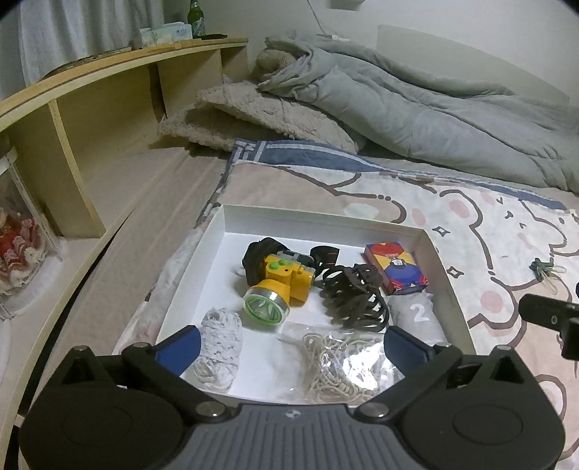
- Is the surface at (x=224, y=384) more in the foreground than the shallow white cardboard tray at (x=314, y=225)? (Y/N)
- Y
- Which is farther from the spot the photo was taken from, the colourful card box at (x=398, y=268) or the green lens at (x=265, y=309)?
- the colourful card box
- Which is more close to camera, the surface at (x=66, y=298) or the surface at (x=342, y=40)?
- the surface at (x=66, y=298)
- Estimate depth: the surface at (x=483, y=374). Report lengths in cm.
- 6.0cm
